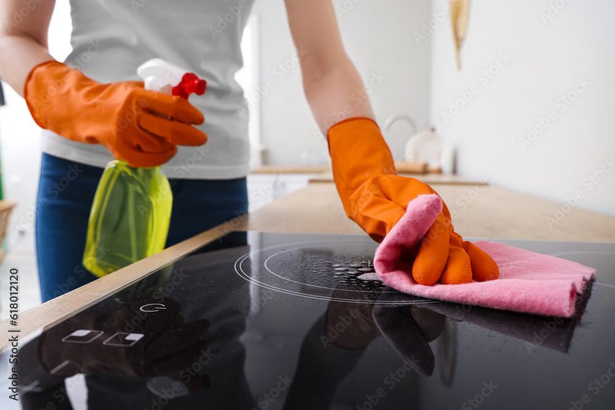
> What width must the gripper clear to close on the spray bottle at pixel (x=134, y=193)? Give it in m. Leave out the unit.
0.097
> For my depth test, please say which of the blue jeans at pixel (x=75, y=209) and the orange rubber glove at pixel (x=112, y=115) is the farther object.
blue jeans
> Estimate the distance from the camera to the spray bottle at pixel (x=134, y=193). Give it in m. Leave out the unit.
0.766
